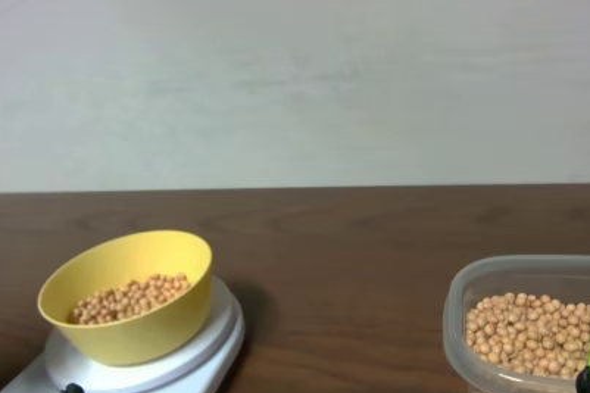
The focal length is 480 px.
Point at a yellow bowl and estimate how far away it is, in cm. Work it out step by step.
Position in the image: (130, 340)
Opposite edges: (38, 298), (211, 298)
Size in the image = 211 − 38 = 173 px
True size ≈ 11.5 cm
Depth = focal length × true size / size in the image = 480 × 11.5 / 173 = 31.9 cm
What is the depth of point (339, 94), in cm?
57.0
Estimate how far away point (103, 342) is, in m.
0.29
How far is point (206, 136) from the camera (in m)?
0.65
